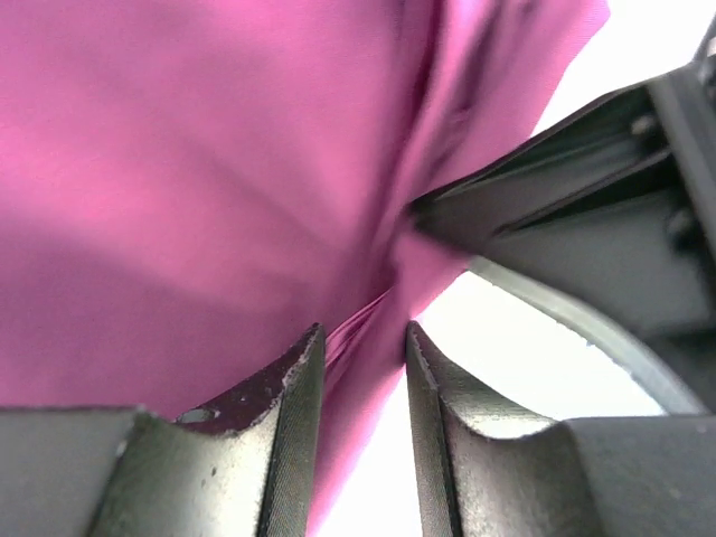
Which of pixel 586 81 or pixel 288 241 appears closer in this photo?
pixel 288 241

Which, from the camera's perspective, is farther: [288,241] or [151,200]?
[288,241]

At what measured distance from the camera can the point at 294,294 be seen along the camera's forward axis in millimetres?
144

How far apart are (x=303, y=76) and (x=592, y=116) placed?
8.4cm

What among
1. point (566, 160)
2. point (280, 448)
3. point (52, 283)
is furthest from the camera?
point (566, 160)

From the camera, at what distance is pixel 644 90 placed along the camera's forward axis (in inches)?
4.48

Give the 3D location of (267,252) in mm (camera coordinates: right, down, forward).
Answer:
(-30, -6, 135)

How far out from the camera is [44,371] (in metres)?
0.107

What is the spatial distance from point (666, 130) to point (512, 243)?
0.153 feet

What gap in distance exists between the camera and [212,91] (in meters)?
0.117

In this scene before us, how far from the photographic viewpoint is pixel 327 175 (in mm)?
140

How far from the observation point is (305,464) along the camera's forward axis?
103 millimetres

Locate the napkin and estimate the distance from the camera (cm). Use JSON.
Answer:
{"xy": [201, 168], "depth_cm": 12.0}

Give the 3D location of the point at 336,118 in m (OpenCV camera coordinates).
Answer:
(-0.009, -0.048, 0.137)

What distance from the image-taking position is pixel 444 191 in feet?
0.497

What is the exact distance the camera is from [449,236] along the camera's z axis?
148 millimetres

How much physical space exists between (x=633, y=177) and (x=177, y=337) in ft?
0.423

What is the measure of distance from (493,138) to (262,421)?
14.1 centimetres
